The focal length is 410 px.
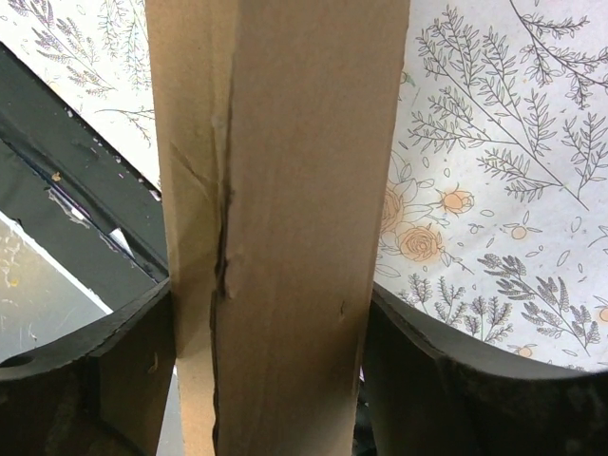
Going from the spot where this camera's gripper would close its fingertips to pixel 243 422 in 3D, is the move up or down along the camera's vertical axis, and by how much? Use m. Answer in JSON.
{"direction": "down", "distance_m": 0.032}

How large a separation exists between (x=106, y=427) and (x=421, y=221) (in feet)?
0.827

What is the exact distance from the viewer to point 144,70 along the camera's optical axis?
279mm

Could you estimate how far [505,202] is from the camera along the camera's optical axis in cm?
28.2

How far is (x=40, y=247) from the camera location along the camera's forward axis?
13.58 inches

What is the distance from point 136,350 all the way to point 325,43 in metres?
0.083

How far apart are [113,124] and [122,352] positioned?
0.845 feet

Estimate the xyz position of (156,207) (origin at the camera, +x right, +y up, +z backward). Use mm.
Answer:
(-117, 16, -316)

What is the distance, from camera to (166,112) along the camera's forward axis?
10.1 centimetres

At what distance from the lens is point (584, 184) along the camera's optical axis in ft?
0.893

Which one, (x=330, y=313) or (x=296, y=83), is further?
(x=330, y=313)

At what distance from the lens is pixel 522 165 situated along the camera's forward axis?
27.2 cm

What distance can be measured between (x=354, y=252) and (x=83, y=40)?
0.898ft

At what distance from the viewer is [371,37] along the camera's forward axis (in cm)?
9.7

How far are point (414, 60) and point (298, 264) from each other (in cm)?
20.3

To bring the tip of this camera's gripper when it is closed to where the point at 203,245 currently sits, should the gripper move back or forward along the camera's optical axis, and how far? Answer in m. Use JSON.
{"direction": "back", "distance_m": 0.039}

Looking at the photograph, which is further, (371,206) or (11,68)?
(11,68)

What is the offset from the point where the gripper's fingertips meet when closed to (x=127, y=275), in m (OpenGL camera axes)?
(-0.138, -0.021, -0.193)

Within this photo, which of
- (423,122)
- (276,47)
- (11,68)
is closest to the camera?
(276,47)

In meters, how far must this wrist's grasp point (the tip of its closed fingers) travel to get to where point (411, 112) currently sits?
0.173

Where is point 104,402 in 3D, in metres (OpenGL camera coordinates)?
(-0.039, -0.034, -0.075)

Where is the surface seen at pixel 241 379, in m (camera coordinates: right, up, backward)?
(-0.016, -0.039, -0.103)

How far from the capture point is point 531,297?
1.000 ft

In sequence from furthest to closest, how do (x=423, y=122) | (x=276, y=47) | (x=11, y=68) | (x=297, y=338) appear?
(x=11, y=68) → (x=423, y=122) → (x=297, y=338) → (x=276, y=47)

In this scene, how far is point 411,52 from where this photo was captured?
0.256m

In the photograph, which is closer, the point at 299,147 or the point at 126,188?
the point at 299,147
